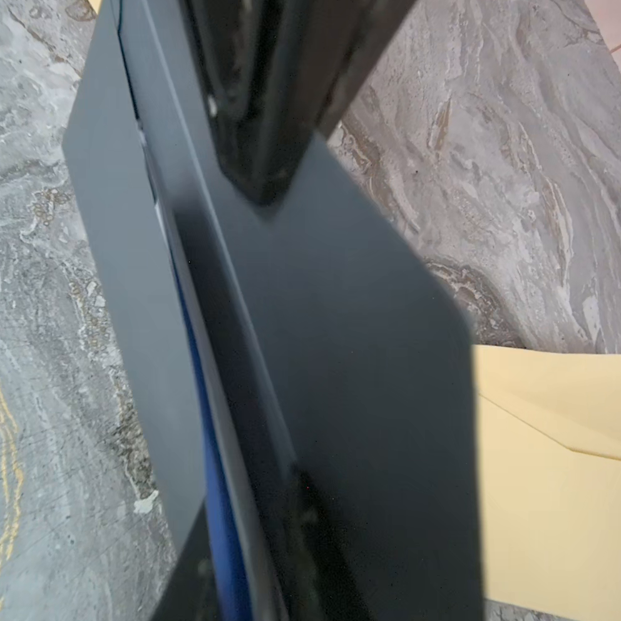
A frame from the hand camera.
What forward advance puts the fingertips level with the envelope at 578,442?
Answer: 15.1 centimeters
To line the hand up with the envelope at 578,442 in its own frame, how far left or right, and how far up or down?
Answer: right 22.2 centimeters, down 15.4 centimeters
